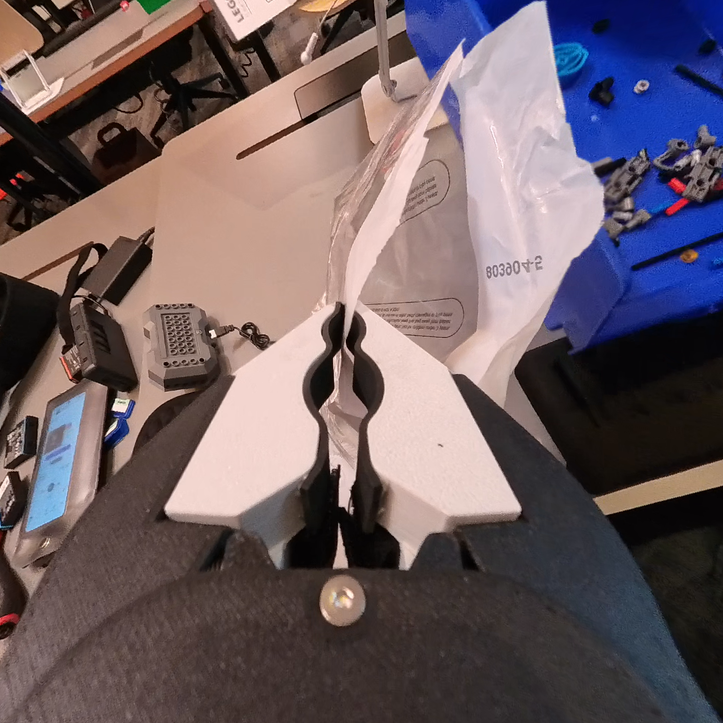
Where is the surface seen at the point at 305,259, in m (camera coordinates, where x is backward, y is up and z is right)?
(-0.422, 0.120, -0.066)

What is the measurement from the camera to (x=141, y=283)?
530 millimetres

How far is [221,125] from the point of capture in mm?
628

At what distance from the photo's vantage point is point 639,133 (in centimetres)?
24.7

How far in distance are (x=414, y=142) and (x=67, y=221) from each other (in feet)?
2.838

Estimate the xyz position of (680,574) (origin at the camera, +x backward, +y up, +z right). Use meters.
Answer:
(-0.345, -0.184, 0.276)

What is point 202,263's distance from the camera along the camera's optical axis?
480 millimetres

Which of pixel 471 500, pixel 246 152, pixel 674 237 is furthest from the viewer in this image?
pixel 246 152

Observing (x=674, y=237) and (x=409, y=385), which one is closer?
(x=409, y=385)

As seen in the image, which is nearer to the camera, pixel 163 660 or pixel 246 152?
pixel 163 660

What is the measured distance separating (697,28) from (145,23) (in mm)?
1964

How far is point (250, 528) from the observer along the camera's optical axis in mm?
64

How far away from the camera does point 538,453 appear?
0.252ft

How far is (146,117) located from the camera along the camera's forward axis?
8.573 feet

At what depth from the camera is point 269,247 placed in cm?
45.0

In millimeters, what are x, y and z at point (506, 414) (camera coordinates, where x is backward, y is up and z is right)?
(-86, -12, 33)

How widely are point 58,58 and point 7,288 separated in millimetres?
2005

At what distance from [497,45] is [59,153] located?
98.0 cm

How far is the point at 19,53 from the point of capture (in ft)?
4.498

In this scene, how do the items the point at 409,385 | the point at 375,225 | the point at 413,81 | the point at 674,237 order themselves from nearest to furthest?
the point at 409,385 < the point at 375,225 < the point at 674,237 < the point at 413,81

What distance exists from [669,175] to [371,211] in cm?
23.0

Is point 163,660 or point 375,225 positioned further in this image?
point 375,225

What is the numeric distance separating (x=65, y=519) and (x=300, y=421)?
430mm
